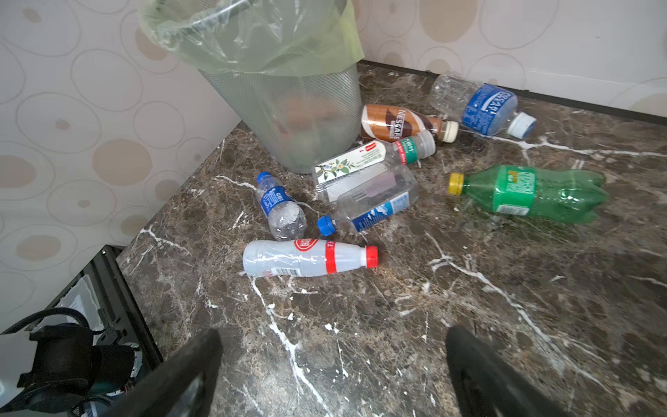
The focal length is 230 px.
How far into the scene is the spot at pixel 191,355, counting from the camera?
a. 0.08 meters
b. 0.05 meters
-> a
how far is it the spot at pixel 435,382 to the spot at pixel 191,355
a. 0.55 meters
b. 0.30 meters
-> b
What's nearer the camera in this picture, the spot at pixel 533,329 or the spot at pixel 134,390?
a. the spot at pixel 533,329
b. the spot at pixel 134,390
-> b
